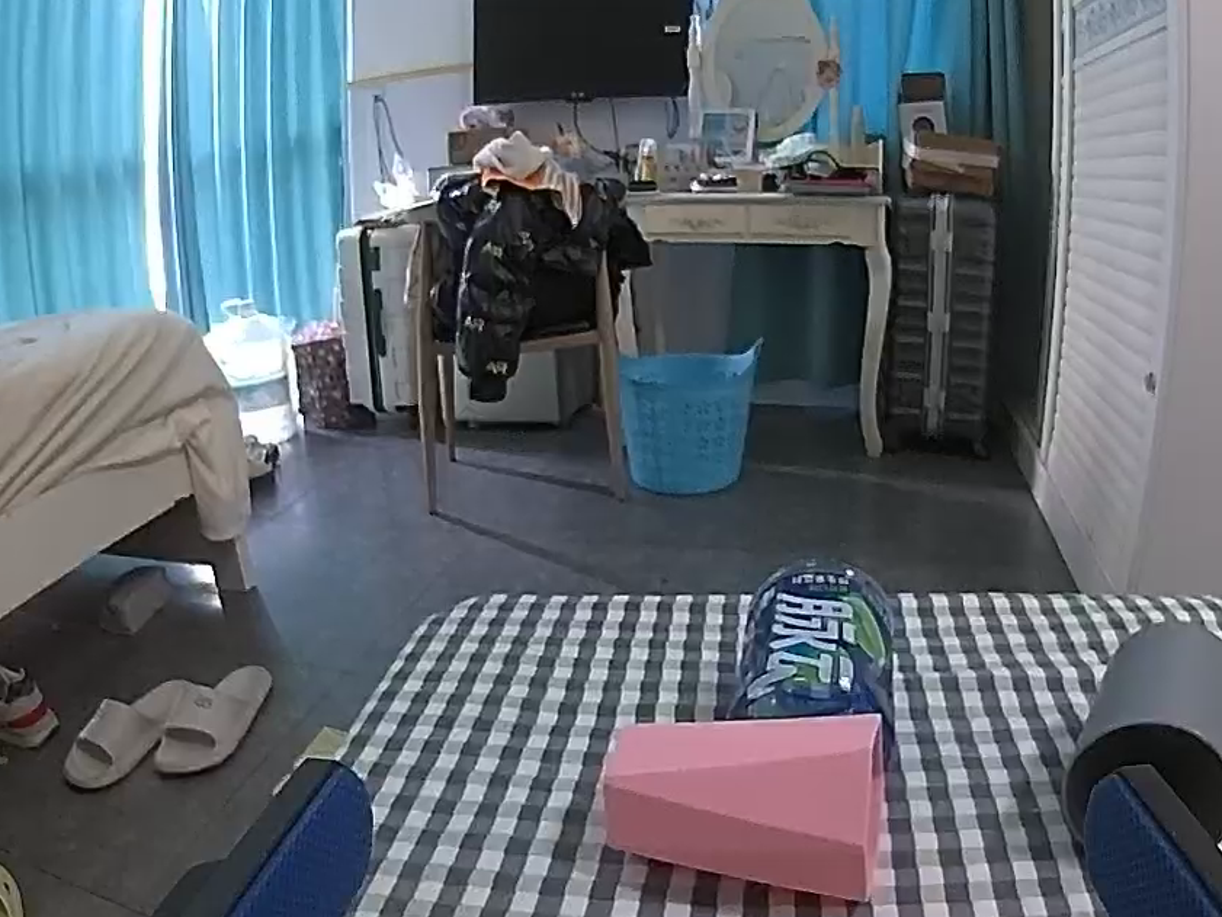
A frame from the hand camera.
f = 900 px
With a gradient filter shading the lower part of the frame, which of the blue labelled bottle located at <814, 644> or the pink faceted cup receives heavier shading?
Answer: the pink faceted cup
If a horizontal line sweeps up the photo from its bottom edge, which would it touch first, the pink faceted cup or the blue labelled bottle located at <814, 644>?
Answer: the pink faceted cup
